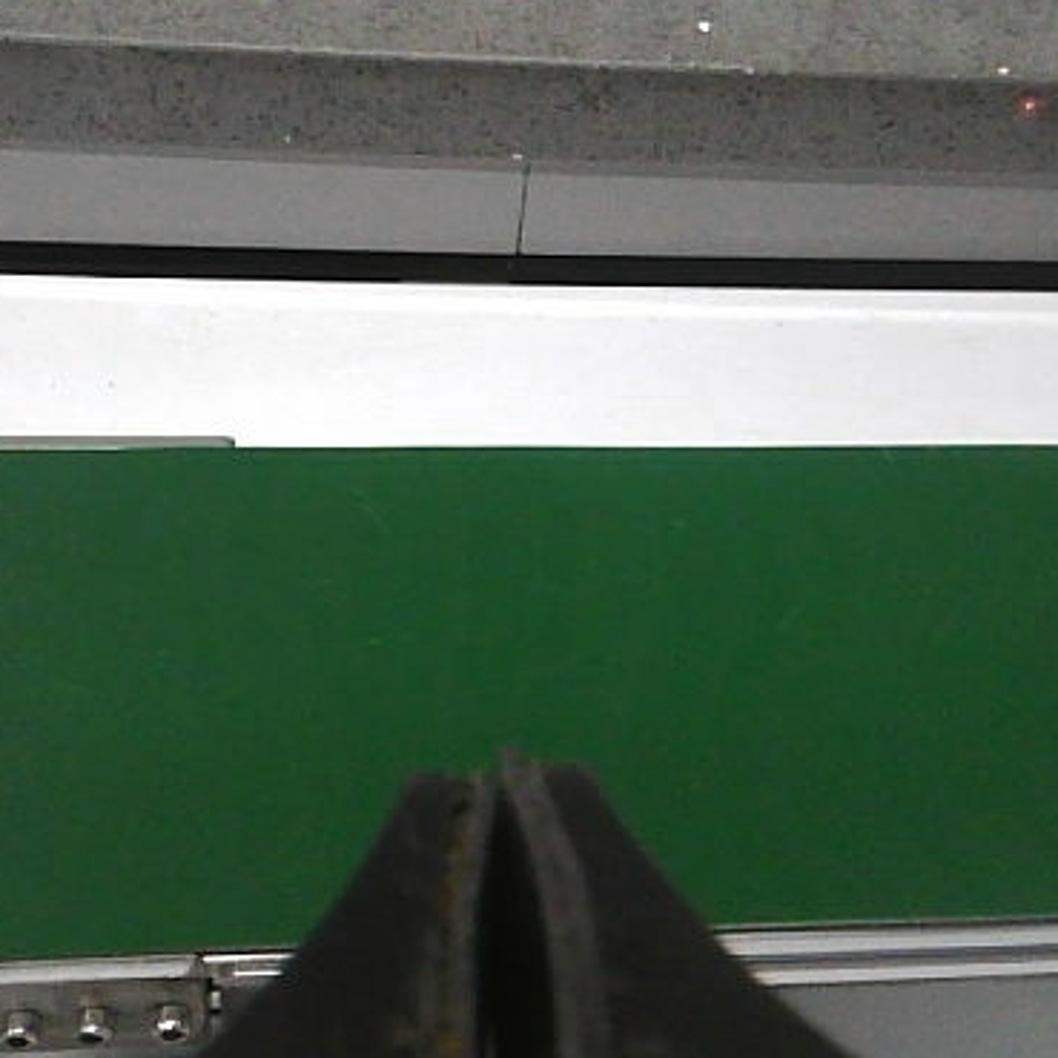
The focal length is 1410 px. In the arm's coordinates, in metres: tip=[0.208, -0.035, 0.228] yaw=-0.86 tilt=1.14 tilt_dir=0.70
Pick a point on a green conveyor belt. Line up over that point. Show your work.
Green conveyor belt: at (890, 686)
Going straight down, the gripper lands: below the image
Offset right in the image ≈ 0.110 m
Offset up in the image ≈ 0.160 m
Image right, in the arm's axes = (cos(yaw), sin(yaw)) = (cos(-0.86), sin(-0.86)) = (0.652, -0.758)
Image up, in the arm's axes = (-sin(yaw), cos(yaw)) = (0.758, 0.652)
Move = offset right * image right + offset up * image up = 0.110 * (0.652, -0.758) + 0.160 * (0.758, 0.652) = (0.193, 0.021) m
Goal = tip + move = (0.208, -0.035) + (0.193, 0.021) = (0.401, -0.014) m
Distance to move = sqrt(0.193^2 + 0.021^2) = 0.194 m
Lined up already (within 0.02 m)? 0.194 >= 0.02, so no
